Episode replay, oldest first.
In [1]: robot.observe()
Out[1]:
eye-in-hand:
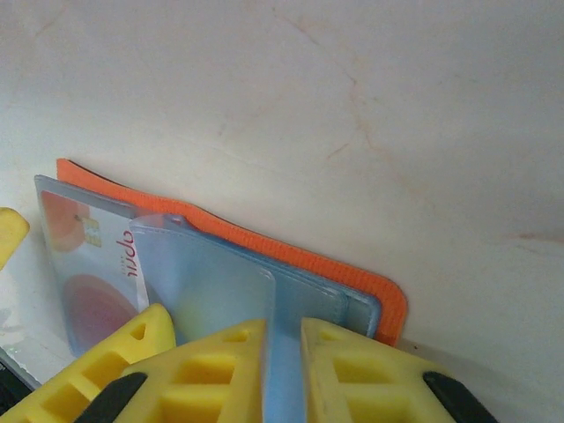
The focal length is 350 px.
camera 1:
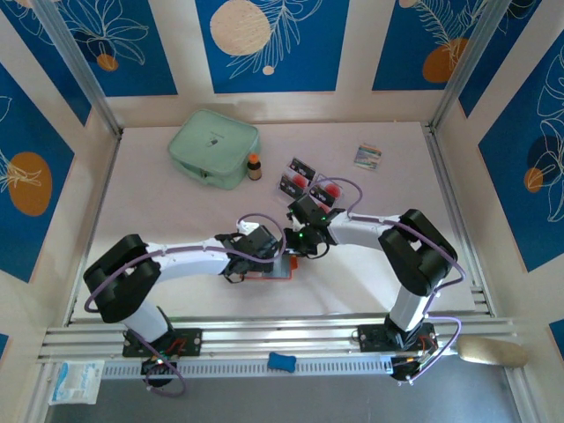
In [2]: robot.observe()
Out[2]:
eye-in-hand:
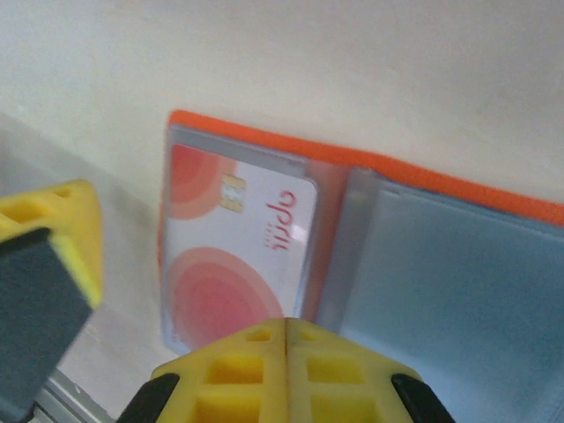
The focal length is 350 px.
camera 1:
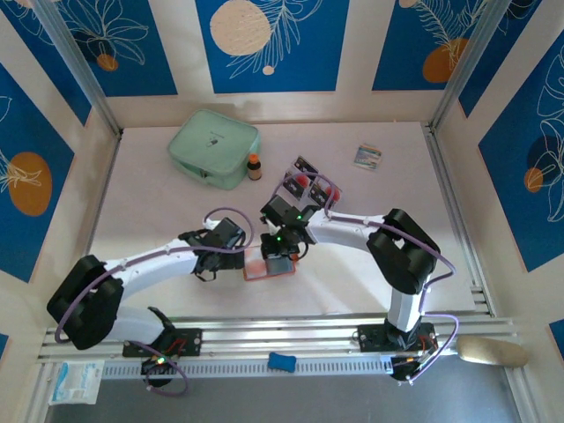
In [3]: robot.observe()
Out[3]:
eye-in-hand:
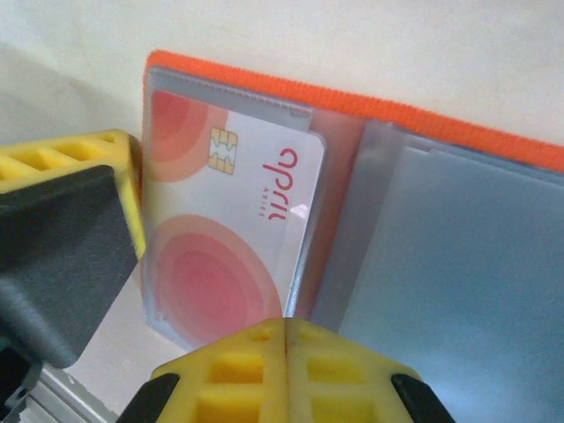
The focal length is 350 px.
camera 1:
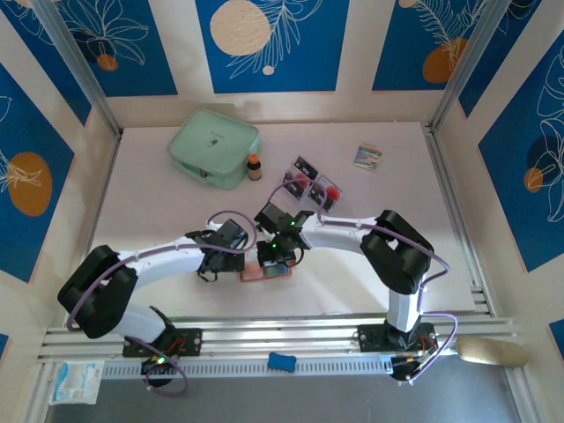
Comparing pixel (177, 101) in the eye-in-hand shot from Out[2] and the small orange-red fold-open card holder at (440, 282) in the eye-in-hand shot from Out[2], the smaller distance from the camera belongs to the small orange-red fold-open card holder at (440, 282) in the eye-in-hand shot from Out[2].
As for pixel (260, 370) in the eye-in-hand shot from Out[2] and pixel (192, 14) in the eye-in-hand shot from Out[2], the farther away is pixel (192, 14) in the eye-in-hand shot from Out[2].
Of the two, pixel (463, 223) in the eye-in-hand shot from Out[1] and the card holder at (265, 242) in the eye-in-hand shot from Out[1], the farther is the card holder at (265, 242) in the eye-in-hand shot from Out[1].
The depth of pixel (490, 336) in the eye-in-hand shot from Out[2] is 94mm.
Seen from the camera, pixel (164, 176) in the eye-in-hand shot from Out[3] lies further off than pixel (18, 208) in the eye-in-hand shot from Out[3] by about 46mm.
